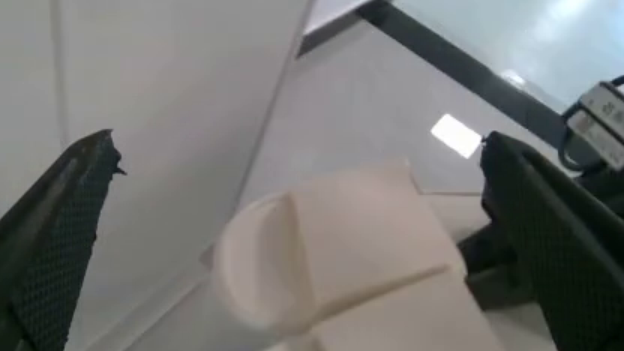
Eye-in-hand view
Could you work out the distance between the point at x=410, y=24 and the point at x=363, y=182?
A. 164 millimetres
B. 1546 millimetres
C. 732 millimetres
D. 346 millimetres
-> B.
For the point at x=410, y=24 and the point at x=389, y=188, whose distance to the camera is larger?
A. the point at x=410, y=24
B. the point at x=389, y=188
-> A.
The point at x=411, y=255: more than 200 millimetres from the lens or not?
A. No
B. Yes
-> B.
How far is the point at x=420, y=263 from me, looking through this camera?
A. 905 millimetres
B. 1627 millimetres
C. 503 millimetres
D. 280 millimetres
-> D.
